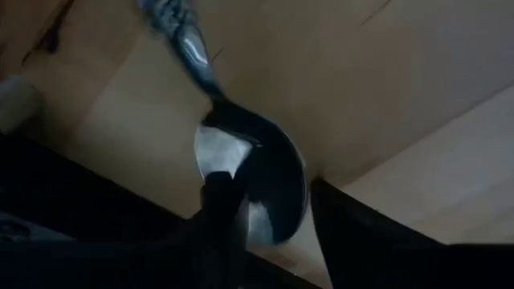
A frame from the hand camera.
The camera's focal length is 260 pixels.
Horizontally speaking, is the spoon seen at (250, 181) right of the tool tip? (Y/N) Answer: N
